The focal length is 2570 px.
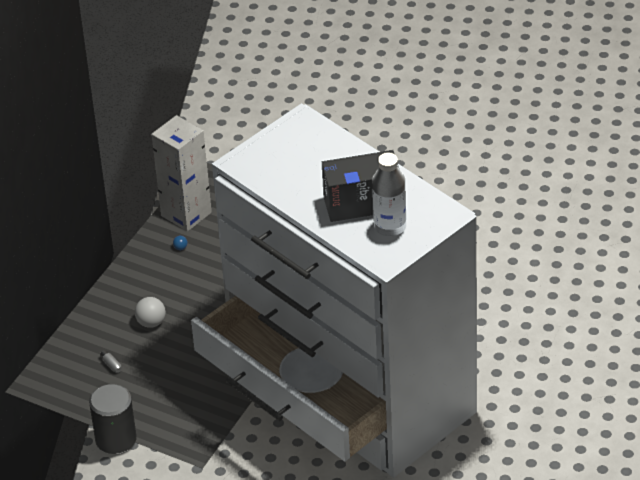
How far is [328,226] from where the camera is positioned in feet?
13.98

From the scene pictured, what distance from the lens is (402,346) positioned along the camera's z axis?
4.30 m

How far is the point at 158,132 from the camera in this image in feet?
15.93

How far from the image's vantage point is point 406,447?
14.685 feet

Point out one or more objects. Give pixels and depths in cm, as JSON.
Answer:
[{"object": "ball", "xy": [150, 312], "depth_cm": 474.5}, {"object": "bowl", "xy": [308, 372], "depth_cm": 453.1}]

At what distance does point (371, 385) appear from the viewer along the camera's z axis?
4355 millimetres

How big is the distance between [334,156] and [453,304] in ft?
1.06

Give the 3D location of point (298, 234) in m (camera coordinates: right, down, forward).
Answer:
(-0.036, -0.009, 4.271)

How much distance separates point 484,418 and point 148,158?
2.11 metres

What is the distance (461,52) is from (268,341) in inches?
39.25

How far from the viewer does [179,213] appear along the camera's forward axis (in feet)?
16.23

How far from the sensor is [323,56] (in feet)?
17.48

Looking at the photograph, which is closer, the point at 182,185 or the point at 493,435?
the point at 493,435

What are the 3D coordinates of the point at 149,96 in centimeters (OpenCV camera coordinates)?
(-44.2, -37.2, 667.5)

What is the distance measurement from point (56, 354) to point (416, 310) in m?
0.81

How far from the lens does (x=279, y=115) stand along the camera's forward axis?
5201 millimetres

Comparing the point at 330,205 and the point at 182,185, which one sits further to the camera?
the point at 182,185

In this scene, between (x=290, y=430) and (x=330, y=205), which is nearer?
(x=330, y=205)
